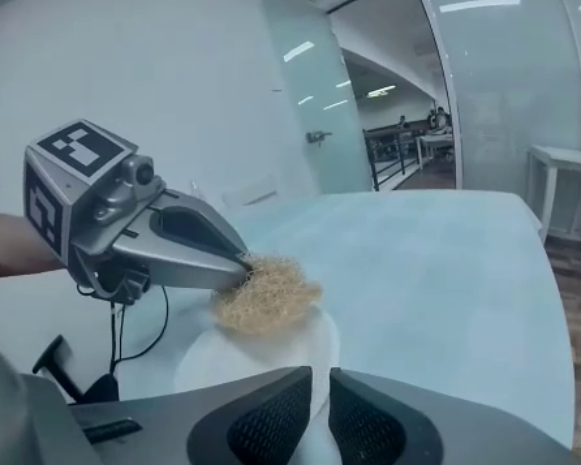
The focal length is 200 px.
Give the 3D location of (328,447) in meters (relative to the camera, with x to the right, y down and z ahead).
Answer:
(0.016, 0.111, 0.065)

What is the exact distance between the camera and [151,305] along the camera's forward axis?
1.023 feet

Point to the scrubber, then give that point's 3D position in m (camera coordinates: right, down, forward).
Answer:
(266, 295), at (-0.018, 0.043, 0.133)

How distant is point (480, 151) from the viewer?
106.6cm

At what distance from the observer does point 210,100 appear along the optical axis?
93.2cm

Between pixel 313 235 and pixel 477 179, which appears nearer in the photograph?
pixel 313 235

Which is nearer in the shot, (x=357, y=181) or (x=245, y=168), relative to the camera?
(x=245, y=168)

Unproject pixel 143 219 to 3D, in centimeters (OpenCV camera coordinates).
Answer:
(-11.5, -1.4, 14.3)

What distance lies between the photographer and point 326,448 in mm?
64

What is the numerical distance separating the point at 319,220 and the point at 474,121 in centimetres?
163.1

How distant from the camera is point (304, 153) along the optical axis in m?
1.321

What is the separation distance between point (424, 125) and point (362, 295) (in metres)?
4.300

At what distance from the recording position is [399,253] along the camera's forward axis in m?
0.202

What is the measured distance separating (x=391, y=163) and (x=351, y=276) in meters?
3.830

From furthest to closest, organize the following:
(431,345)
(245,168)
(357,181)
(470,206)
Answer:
(357,181) > (245,168) > (470,206) > (431,345)

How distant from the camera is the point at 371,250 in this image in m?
0.227

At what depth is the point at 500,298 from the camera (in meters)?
0.096

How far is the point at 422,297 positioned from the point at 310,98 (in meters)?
1.567
